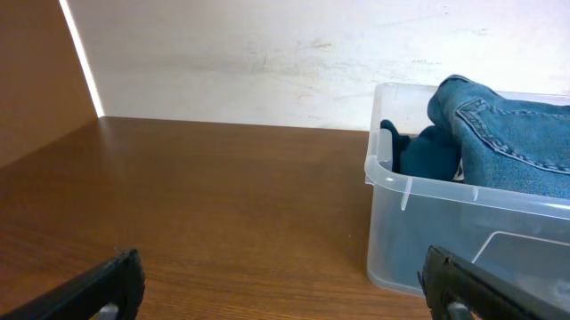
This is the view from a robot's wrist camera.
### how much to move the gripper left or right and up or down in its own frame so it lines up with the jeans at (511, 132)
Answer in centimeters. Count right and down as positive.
(+21.5, +2.4)

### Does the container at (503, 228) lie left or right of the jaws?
right

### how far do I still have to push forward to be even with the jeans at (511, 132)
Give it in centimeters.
18.6

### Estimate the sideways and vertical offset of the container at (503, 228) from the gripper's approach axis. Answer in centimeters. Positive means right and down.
(+15.4, +5.9)

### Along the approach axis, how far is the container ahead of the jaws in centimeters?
9.0

